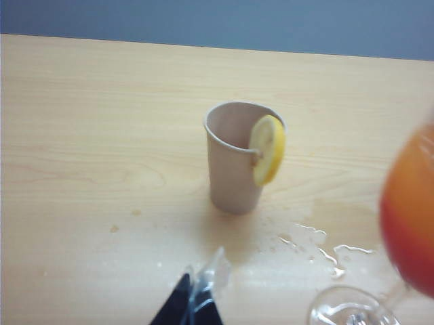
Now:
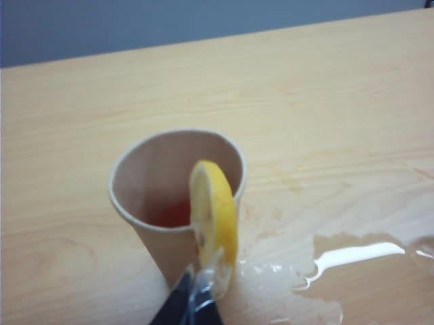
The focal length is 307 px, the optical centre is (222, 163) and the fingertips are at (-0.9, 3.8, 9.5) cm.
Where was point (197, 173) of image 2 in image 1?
[262, 122]
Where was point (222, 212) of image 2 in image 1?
[277, 136]
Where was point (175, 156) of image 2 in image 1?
[238, 118]
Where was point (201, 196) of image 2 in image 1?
[265, 132]
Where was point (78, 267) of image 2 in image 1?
[152, 182]
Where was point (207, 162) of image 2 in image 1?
[269, 116]
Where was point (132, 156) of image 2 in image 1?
[216, 110]
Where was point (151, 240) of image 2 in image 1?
[223, 156]
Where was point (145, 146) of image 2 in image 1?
[223, 107]
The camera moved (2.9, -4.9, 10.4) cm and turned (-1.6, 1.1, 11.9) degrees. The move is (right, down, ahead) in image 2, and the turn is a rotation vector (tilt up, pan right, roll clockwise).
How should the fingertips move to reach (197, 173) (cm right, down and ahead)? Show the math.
In image 1: (262, 122)
Lens distortion: small
Corrected for the turn = (262, 122) rotated by (1.6, -1.1, -11.9) degrees = (246, 107)
Disparity in y = 107 - 173 = -66 px
Pixels from centre = 107 - 163 = -56 px
Depth = (focal length * move down - pixels from centre * move ahead) / disparity = (307 * (-4.9) - (-56) * 10.4) / (-66) = (-1504.3 - (-582.4)) / (-66) = -921.9 / (-66) = 14.0 cm
Right of the camera = (x - centre x) * depth / focal length = (197 - 222) * 14.0 / 307 = -1.1 cm
Down from the camera = (y - centre y) * depth / focal length = (173 - 163) * 14.0 / 307 = 0.5 cm
Offset = (right, down, depth) - fingertips = (-1.1, 0.5, 14.0) - (-0.9, 3.8, 9.5) = (-0.2, -3.3, 4.5) cm
Between the fingers? no
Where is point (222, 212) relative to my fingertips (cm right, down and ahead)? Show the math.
In image 1: (277, 136)
Lens distortion: small
Corrected for the turn = (277, 136) rotated by (1.6, -1.1, -11.9) degrees = (264, 117)
Disparity in y = 117 - 212 = -95 px
Pixels from centre = 117 - 163 = -46 px
Depth = (focal length * move down - pixels from centre * move ahead) / disparity = (307 * (-4.9) - (-46) * 10.4) / (-95) = (-1504.3 - (-478.4)) / (-95) = -1025.9 / (-95) = 10.8 cm
Right of the camera = (x - centre x) * depth / focal length = (222 - 222) * 10.8 / 307 = 0.0 cm
Down from the camera = (y - centre y) * depth / focal length = (212 - 163) * 10.8 / 307 = 1.7 cm
Offset = (right, down, depth) - fingertips = (0.0, 1.7, 10.8) - (-0.9, 3.8, 9.5) = (0.9, -2.1, 1.3) cm
Between the fingers? no
